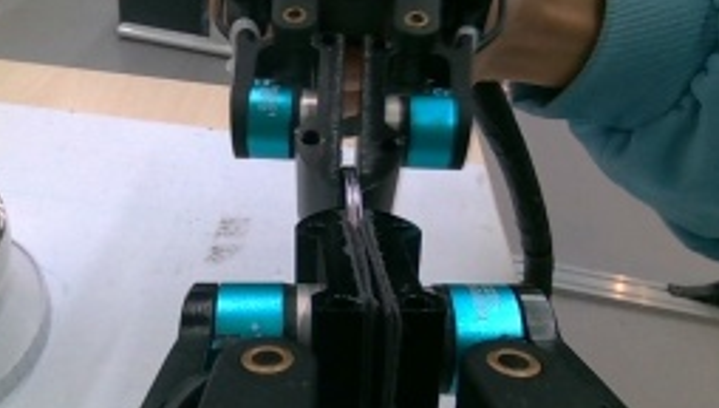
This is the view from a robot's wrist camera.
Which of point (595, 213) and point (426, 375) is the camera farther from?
Point (595, 213).
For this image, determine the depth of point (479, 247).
Approximately 0.481 metres.
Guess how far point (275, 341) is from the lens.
Approximately 0.074 metres.
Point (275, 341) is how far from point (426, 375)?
Approximately 0.022 metres.
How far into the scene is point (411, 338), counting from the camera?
Approximately 0.083 metres.
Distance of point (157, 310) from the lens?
Approximately 0.372 metres.
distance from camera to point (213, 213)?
Approximately 0.456 metres.
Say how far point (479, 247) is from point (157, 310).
Approximately 0.246 metres.
